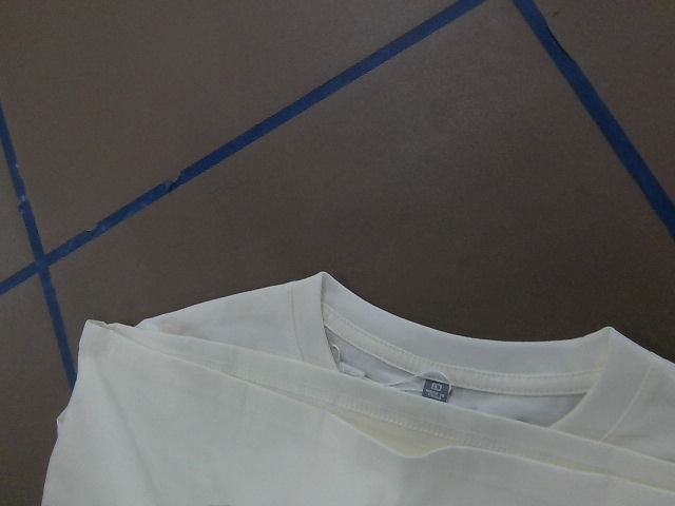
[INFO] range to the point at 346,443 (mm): 286
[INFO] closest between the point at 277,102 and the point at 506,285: point at 506,285
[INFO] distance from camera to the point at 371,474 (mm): 278
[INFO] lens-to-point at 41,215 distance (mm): 393
